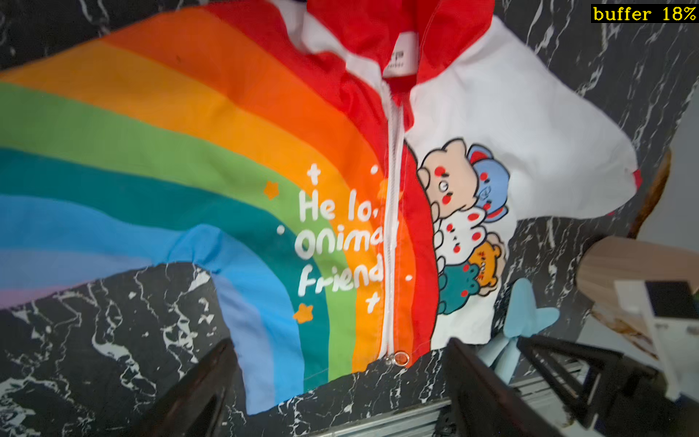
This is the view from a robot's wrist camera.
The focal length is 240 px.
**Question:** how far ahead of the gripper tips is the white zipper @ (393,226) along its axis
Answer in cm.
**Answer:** Approx. 16.9 cm.

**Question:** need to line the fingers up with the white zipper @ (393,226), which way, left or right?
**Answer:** Right.

